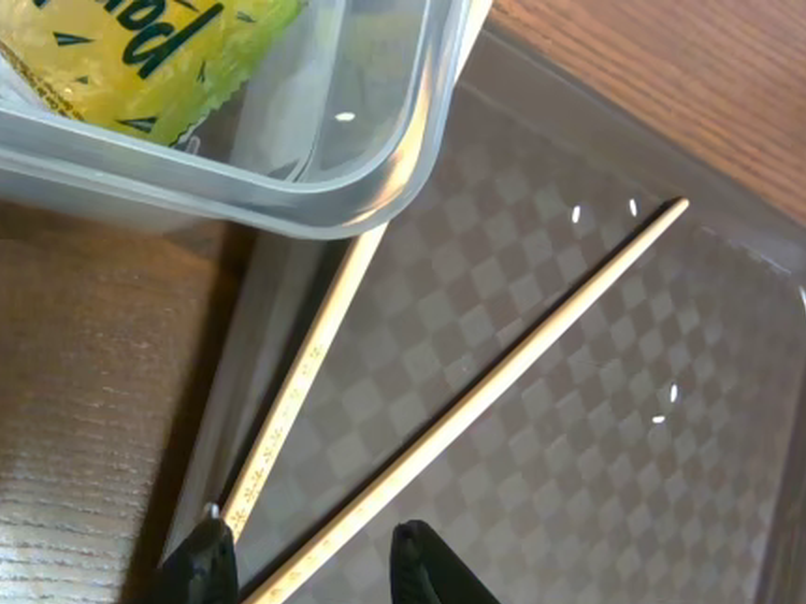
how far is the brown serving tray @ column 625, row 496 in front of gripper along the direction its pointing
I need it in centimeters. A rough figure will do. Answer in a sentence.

To be level with the brown serving tray @ column 625, row 496, the gripper must still advance 12 cm.

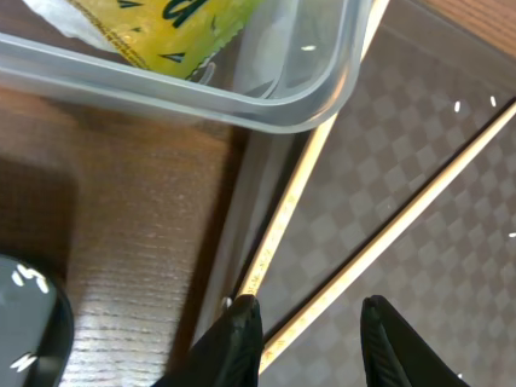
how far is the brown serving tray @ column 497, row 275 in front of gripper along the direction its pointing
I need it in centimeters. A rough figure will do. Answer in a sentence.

To be level with the brown serving tray @ column 497, row 275, the gripper must still advance 13 cm.

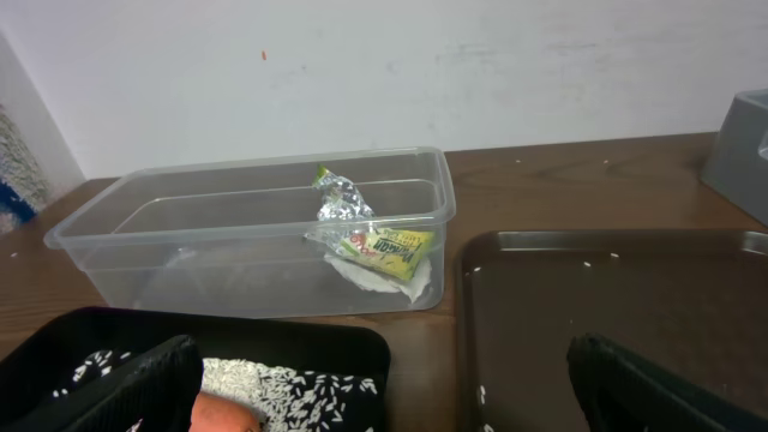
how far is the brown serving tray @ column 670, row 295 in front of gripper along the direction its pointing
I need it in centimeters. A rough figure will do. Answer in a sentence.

To be level with the brown serving tray @ column 670, row 295, the gripper must still advance 18 cm.

